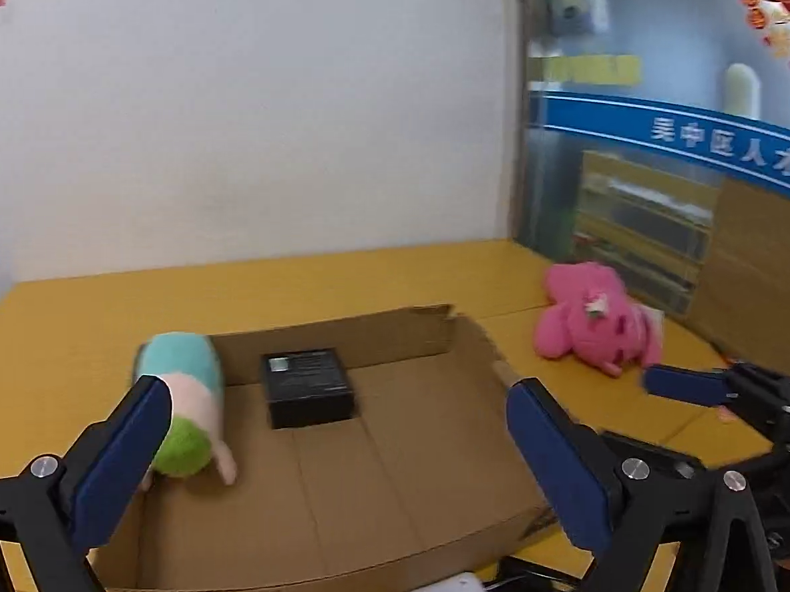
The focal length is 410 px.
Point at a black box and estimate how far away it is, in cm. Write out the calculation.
Position in the image: (305, 385)
Edges: (266, 394), (347, 380)
Size in pixels = sqrt((347 - 266)**2 + (394 - 380)**2) = 82 px
Real size ~ 9.7 cm
Distance from the camera = focal length * real size / size in pixels = 410 * 9.7 / 82 = 48.5 cm
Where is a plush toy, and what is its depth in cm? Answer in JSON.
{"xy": [591, 319], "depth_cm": 52.7}
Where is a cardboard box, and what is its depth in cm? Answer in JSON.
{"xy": [383, 502], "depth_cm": 35.2}
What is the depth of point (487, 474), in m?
0.38
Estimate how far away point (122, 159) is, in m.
0.81
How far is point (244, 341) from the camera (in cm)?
51.4
